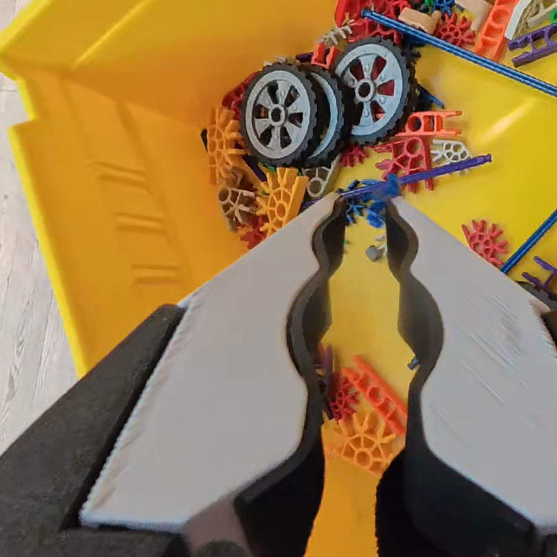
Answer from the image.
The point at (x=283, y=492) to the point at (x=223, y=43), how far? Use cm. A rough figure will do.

22 centimetres

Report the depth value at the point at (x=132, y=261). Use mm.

222 millimetres

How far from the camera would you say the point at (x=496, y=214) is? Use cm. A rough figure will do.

21 centimetres

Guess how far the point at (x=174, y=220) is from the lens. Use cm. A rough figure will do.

25 centimetres

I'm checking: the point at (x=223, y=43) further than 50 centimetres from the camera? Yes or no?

no

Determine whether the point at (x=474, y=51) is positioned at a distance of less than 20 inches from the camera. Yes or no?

yes

